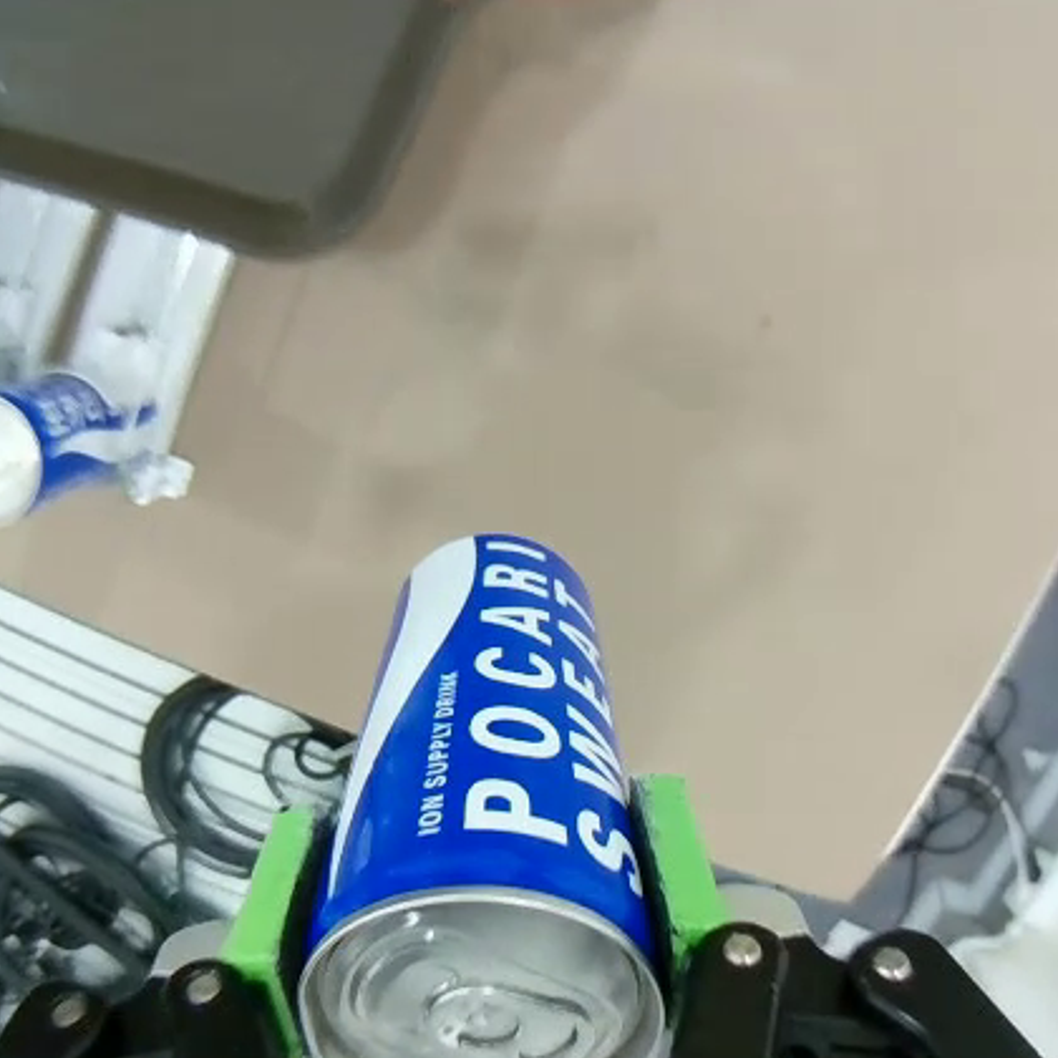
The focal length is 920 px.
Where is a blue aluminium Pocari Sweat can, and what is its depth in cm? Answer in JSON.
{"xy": [479, 976], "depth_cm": 10.8}
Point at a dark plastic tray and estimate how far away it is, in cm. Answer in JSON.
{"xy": [227, 104], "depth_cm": 27.1}
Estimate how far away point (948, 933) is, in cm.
168.7
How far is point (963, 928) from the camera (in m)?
1.68
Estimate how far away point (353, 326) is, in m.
0.43
